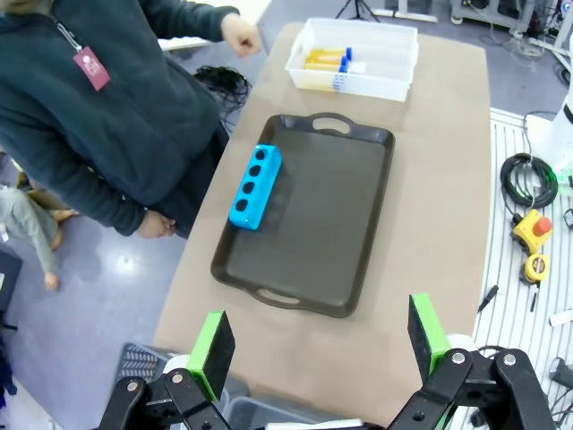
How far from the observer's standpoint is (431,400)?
0.074 metres

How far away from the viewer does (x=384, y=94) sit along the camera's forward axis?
0.689 m

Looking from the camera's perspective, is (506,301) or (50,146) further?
(506,301)

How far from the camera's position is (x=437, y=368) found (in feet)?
0.282

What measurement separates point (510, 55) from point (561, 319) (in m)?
2.041

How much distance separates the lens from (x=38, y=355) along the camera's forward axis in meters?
1.695

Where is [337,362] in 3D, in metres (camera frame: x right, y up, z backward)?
(0.086, -0.250, -0.531)

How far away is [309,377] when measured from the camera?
1.743 ft

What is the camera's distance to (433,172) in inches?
24.27

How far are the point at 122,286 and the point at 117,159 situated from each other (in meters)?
1.377

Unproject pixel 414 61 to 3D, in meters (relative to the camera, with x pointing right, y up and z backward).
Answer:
(0.287, 0.364, -0.648)

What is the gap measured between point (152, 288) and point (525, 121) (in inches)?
72.72

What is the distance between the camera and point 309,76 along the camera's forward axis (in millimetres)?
703

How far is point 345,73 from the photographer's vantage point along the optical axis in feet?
2.166

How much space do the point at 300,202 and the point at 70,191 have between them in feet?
1.630

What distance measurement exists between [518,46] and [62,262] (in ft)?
12.063

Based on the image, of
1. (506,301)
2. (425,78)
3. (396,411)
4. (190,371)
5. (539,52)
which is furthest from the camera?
(539,52)

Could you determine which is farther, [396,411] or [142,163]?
[142,163]

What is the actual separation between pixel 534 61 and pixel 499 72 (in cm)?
41.0

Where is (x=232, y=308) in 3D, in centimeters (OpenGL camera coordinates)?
(-10.9, -17.0, -60.5)

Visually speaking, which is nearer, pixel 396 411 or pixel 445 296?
pixel 396 411

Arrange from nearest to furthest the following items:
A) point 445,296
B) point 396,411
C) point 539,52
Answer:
1. point 396,411
2. point 445,296
3. point 539,52

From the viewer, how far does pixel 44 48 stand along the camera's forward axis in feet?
1.291
